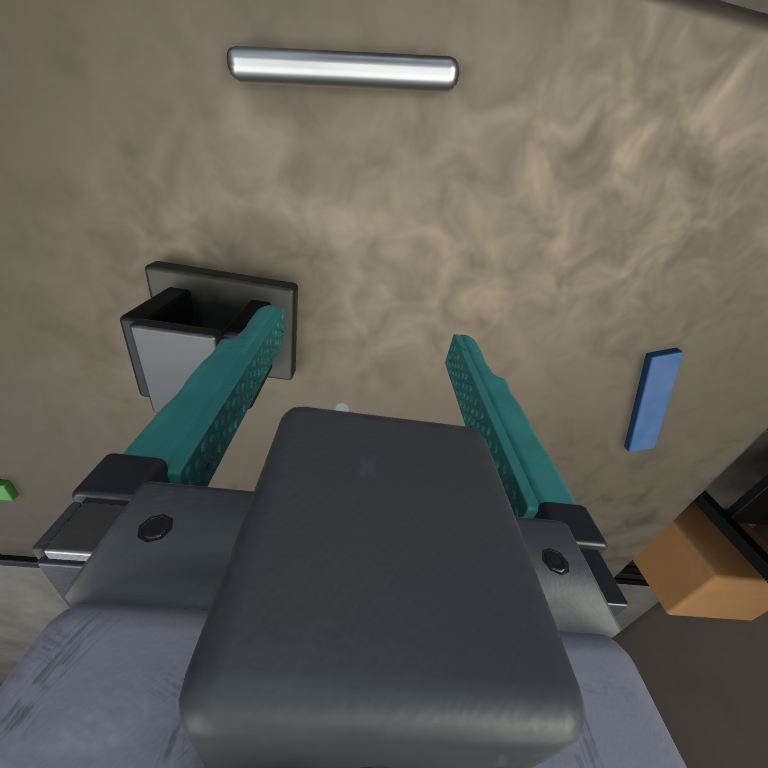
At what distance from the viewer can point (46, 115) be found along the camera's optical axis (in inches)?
13.81

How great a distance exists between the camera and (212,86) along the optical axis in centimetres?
34.0

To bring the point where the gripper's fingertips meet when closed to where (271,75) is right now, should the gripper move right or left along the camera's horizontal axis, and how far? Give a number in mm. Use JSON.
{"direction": "left", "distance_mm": 98}

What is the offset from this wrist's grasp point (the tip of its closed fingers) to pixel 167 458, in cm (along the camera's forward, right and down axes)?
(-9.0, -4.1, 4.0)

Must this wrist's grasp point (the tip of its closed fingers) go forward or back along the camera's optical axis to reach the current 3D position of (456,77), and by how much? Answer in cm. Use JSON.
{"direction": "forward", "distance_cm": 15.5}

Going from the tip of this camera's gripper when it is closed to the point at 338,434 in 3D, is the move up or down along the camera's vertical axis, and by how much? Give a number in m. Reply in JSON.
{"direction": "down", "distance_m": 0.030}

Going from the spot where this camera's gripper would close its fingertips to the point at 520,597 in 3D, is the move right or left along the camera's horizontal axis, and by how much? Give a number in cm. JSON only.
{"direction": "right", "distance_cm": 2.0}

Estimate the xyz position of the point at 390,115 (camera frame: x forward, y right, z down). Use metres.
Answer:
(0.354, 0.007, -0.280)

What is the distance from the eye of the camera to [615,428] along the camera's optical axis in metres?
0.597

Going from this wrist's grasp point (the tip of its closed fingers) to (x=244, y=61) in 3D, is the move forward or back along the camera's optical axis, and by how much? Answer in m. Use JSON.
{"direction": "forward", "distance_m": 0.145}

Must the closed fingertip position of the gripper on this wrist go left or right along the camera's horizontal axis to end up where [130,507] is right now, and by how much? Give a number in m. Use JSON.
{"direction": "left", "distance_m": 0.034}

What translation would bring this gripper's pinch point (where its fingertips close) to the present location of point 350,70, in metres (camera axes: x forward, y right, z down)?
(0.149, -0.024, -0.268)

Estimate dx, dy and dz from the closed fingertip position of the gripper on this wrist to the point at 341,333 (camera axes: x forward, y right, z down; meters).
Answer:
(0.323, -0.054, -0.050)

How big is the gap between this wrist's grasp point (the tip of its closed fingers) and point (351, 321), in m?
0.322

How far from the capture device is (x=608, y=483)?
67.7 centimetres

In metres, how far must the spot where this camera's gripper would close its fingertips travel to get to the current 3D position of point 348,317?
0.321

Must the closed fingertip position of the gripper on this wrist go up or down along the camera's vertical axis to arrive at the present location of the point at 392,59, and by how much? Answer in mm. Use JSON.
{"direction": "up", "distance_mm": 275}

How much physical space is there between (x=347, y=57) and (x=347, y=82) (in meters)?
0.017

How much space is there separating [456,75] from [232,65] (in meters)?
0.209

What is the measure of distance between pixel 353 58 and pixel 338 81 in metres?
0.022
